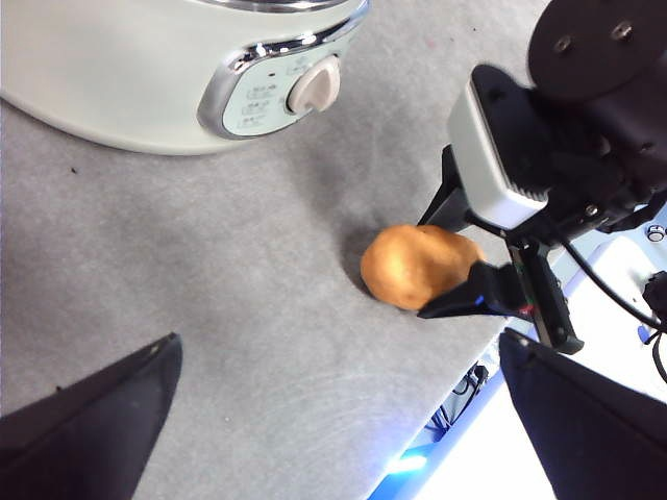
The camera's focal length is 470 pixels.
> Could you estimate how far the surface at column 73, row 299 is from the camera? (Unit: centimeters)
Roughly 25.4 cm from the viewpoint.
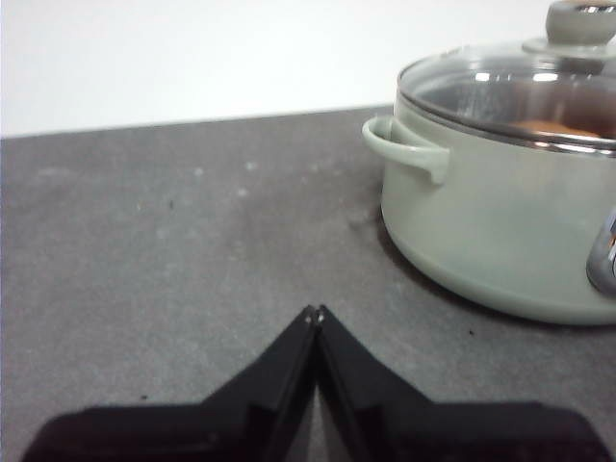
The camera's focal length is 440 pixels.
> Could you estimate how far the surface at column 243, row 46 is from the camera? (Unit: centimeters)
Roughly 67.9 cm from the viewpoint.
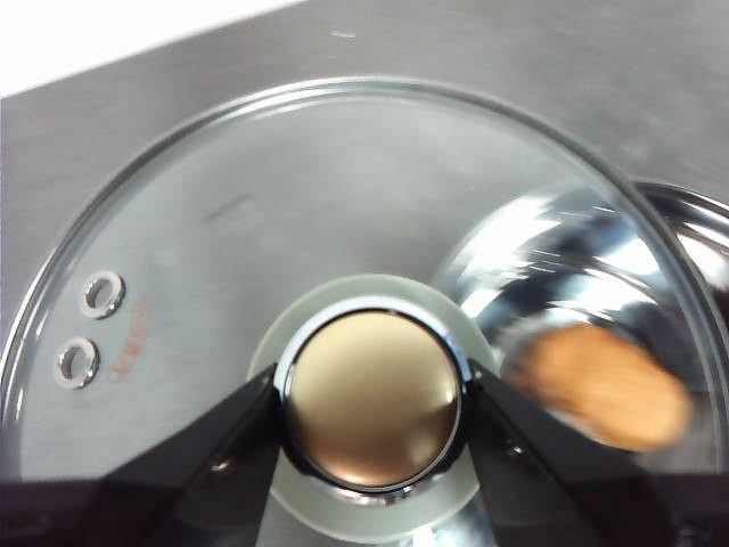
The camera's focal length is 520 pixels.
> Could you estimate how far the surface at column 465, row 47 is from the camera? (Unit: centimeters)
Roughly 50.9 cm from the viewpoint.
